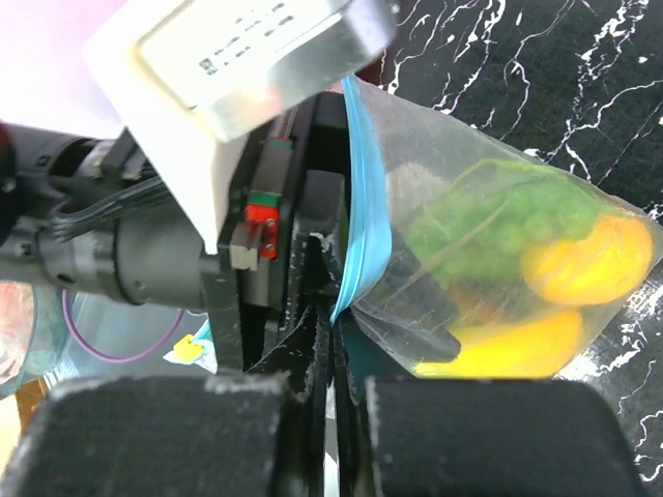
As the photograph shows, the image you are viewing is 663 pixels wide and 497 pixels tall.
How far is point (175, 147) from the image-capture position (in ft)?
0.292

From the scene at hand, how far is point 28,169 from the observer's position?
0.122m

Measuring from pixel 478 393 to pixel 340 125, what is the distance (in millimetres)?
106

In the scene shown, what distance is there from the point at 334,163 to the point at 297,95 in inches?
2.04

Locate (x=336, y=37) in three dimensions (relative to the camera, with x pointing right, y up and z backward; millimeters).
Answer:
(0, 39, -73)

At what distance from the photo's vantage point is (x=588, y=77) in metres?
0.313

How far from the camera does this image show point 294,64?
0.076 metres

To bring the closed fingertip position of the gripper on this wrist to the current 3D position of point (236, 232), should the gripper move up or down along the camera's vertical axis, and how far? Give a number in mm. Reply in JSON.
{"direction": "up", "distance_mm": 24}

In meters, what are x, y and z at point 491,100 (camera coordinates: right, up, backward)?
(0.137, 0.134, -0.354)

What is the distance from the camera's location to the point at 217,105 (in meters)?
0.083

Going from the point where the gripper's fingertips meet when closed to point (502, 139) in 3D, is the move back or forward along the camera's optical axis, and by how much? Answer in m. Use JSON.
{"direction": "forward", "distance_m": 0.199}

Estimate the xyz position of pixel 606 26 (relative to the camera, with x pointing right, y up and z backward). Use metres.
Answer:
(0.207, 0.174, -0.307)

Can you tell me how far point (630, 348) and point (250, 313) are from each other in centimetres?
29.6

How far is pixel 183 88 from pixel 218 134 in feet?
0.039

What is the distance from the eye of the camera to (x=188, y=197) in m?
0.095

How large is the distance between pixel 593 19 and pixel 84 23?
2.067 feet

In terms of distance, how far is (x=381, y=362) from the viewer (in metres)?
0.086

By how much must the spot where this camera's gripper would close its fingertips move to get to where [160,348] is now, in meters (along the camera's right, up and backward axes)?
(-0.268, -0.128, -0.472)

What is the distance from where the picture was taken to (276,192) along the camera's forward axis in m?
0.101

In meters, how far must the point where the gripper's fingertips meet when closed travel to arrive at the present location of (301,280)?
0.035

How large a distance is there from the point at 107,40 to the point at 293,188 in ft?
0.161

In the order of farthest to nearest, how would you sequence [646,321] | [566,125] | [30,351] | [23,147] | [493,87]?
1. [30,351]
2. [493,87]
3. [566,125]
4. [646,321]
5. [23,147]

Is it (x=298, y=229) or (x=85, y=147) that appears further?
(x=85, y=147)

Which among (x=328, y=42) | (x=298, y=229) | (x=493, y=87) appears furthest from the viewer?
(x=493, y=87)

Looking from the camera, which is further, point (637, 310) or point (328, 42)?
point (637, 310)

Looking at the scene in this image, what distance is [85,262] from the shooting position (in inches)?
4.99

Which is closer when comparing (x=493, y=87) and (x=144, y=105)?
(x=144, y=105)
